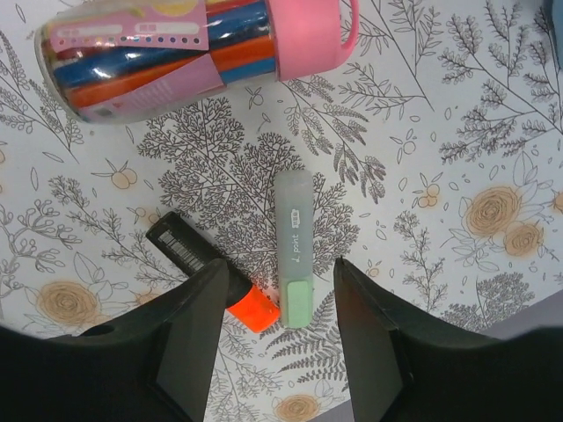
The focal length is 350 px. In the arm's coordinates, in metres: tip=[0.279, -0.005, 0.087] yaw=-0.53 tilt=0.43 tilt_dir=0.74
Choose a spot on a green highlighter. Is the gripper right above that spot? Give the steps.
Green highlighter: at (294, 184)
Spot straight below the gripper: (264, 192)
Gap right in the image: about 0.018 m
Gap up in the image: about 0.007 m
Image right, in the arm's axes = (cos(yaw), sin(yaw)) = (cos(-0.53), sin(-0.53)) = (0.863, -0.506)
Image up, in the arm's axes = (-sin(yaw), cos(yaw)) = (0.506, 0.863)
Move = gap right * image right + gap up * image up = 0.018 * (0.863, -0.506) + 0.007 * (0.506, 0.863) = (0.019, -0.003) m
Target = tip + move = (0.279, -0.005) + (0.019, -0.003) = (0.298, -0.008) m
Length of the move = sqrt(0.019^2 + (-0.003)^2) = 0.019 m
Lined up (within 0.02 m)? 0.019 < 0.02, so yes
